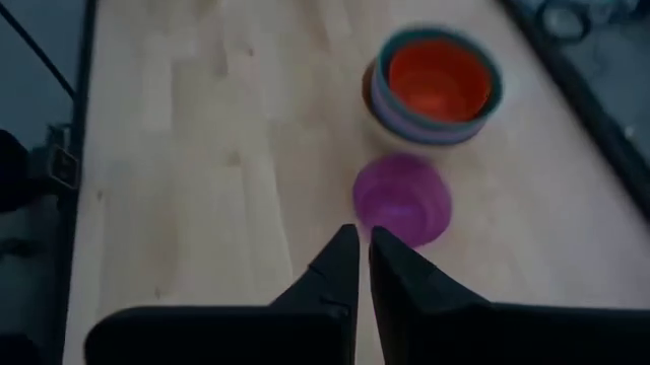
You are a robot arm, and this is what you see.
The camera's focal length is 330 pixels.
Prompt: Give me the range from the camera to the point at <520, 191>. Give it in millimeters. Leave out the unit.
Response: 454

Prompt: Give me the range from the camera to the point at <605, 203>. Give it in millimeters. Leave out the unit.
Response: 452

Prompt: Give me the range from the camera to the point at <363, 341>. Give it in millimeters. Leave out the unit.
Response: 363

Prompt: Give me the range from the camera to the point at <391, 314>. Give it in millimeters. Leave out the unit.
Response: 75

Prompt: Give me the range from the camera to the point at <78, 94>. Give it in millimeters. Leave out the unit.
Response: 488

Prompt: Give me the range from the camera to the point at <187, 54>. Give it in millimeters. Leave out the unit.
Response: 533

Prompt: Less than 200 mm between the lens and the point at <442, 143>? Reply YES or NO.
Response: NO

